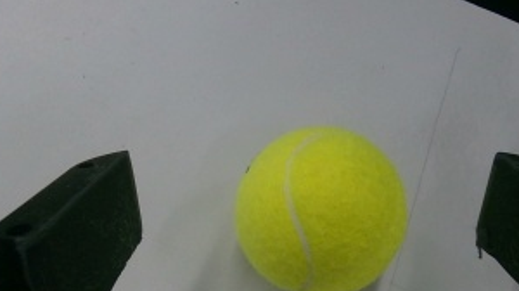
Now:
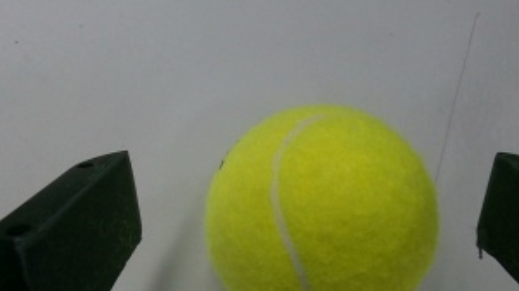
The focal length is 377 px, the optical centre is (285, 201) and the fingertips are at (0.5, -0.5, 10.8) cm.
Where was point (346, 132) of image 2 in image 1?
[337, 146]
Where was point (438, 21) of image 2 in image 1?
[424, 56]
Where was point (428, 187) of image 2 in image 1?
[396, 186]
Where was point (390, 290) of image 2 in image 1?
[368, 256]
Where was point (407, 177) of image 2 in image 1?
[380, 178]
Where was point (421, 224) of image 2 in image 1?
[390, 210]
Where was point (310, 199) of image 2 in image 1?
[311, 191]
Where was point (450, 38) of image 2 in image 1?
[434, 71]
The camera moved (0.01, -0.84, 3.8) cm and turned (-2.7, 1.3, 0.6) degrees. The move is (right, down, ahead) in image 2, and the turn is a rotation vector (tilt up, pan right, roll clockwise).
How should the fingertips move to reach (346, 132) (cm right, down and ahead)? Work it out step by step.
Match in image 1: (337, 146)
Lens distortion: small
Corrected for the turn = (337, 146) rotated by (2.7, -1.3, -0.6) degrees = (328, 127)
Disparity in x = 328 - 346 = -18 px
Pixels from centre = 328 - 285 = 43 px
Depth = (focal length * move right - pixels from centre * move ahead) / disparity = (377 * 0.01 - 43 * 3.8) / (-18) = (3.77 - 163.4) / (-18) = -159.63 / (-18) = 8.9 cm
Right of the camera = (x - centre x) * depth / focal length = (346 - 285) * 8.9 / 377 = 1.4 cm
Down from the camera = (y - centre y) * depth / focal length = (132 - 201) * 8.9 / 377 = -1.6 cm
Offset = (right, down, depth) - fingertips = (1.4, -1.6, 8.9) - (0.5, -0.5, 10.8) = (0.9, -1.1, -1.9) cm
Between the fingers? maybe
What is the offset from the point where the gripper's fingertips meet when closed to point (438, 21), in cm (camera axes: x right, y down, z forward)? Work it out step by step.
Match in image 1: (424, 56)
Lens distortion: small
Corrected for the turn = (424, 56) rotated by (2.7, -1.3, -0.6) degrees = (415, 35)
Disparity in x = 415 - 438 = -23 px
Pixels from centre = 415 - 285 = 130 px
Depth = (focal length * move right - pixels from centre * move ahead) / disparity = (377 * 0.01 - 130 * 3.8) / (-23) = (3.77 - 494) / (-23) = -490.23 / (-23) = 21.3 cm
Right of the camera ≈ 8.8 cm
Down from the camera ≈ -10.2 cm
Offset = (right, down, depth) - fingertips = (8.8, -10.2, 21.3) - (0.5, -0.5, 10.8) = (8.3, -9.7, 10.5) cm
Between the fingers? no
